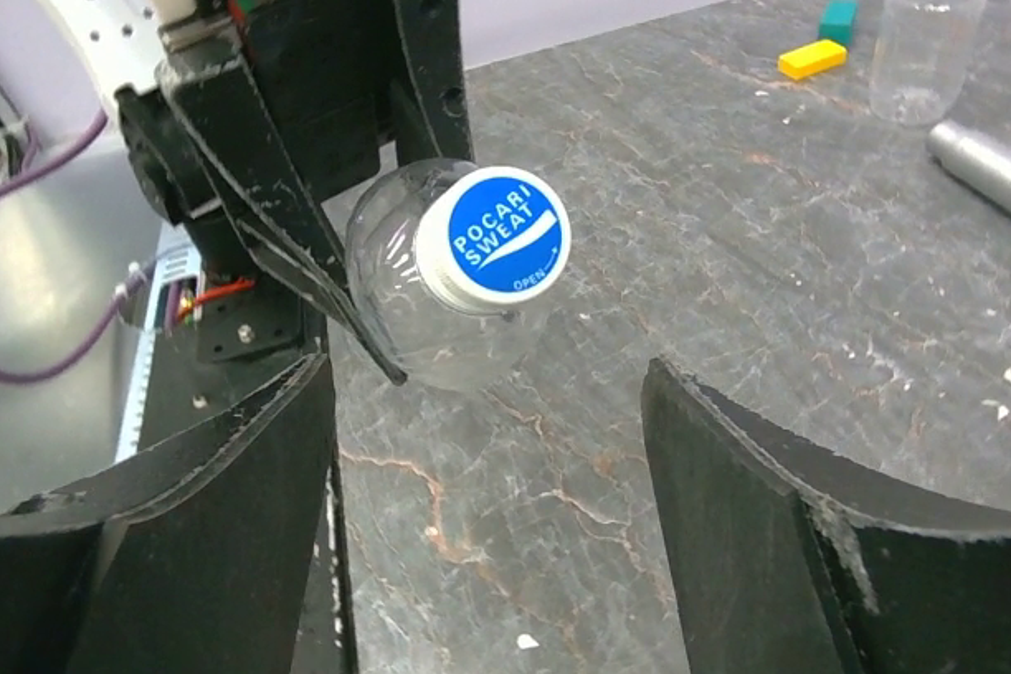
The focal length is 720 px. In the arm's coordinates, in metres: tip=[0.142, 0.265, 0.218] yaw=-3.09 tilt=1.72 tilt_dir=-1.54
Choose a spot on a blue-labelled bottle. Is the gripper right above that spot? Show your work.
Blue-labelled bottle: at (456, 225)
Going straight down, the gripper lands: below the picture
Offset right in the picture ≈ -0.002 m
Offset up in the picture ≈ 0.016 m
Picture right, in the arm's axes = (cos(yaw), sin(yaw)) = (cos(-3.09), sin(-3.09)) = (-0.999, -0.052)
Picture up, in the arm's axes = (-sin(yaw), cos(yaw)) = (0.052, -0.999)
Move = offset right × picture right + offset up × picture up = -0.002 × (-0.999, -0.052) + 0.016 × (0.052, -0.999) = (0.003, -0.016) m
New position = tip + move = (0.142, 0.265) + (0.003, -0.016) = (0.145, 0.249) m
Distance to move = √(0.003² + (-0.016)²) = 0.016 m
Lined up (within 0.02 m)? 0.016 < 0.02, so yes
